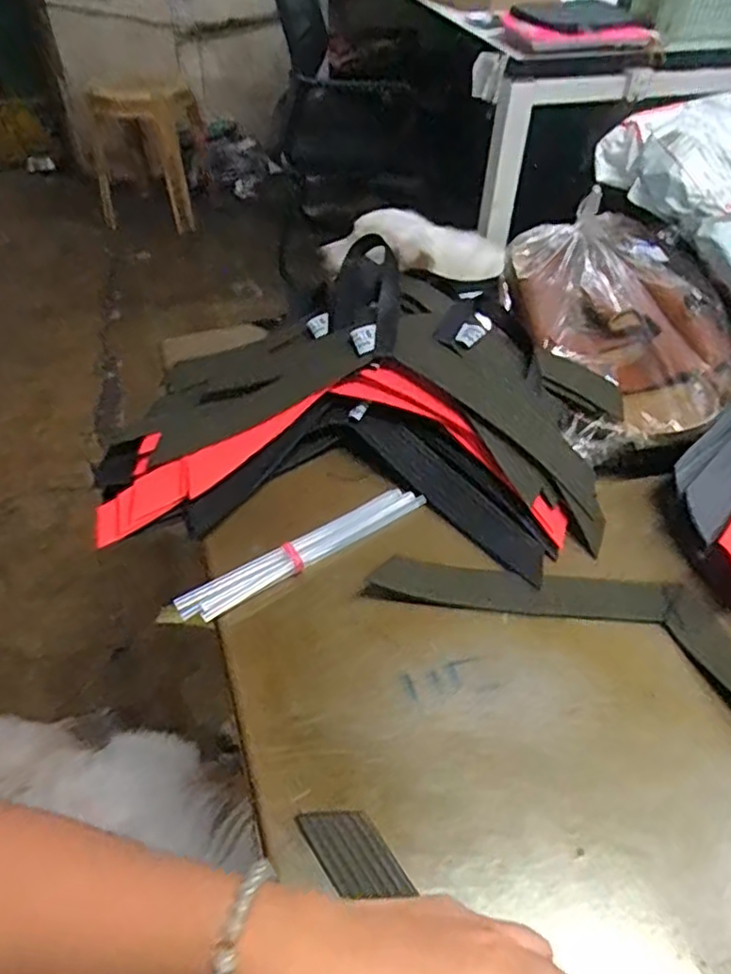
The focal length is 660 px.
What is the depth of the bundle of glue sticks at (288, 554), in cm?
46.1
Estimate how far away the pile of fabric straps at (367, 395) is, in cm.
51.4
